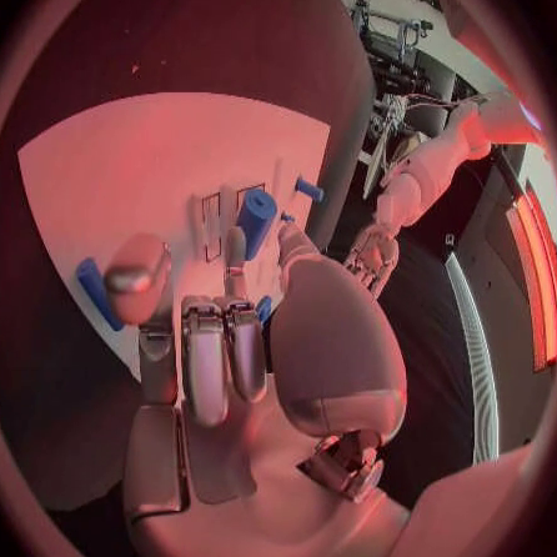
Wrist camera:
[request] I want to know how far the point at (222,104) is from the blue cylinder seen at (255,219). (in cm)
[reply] Around 8.6 centimetres, point to point.
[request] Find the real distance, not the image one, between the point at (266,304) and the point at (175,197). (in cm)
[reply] Close to 27.1 centimetres.
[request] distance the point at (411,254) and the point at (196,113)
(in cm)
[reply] It comes to 233.0 centimetres.
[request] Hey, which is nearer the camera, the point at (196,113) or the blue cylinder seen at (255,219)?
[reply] The point at (196,113) is nearer.
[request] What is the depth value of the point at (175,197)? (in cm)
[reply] Close to 11.1 centimetres.
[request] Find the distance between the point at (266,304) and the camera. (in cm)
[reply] Maybe 35.9 centimetres.
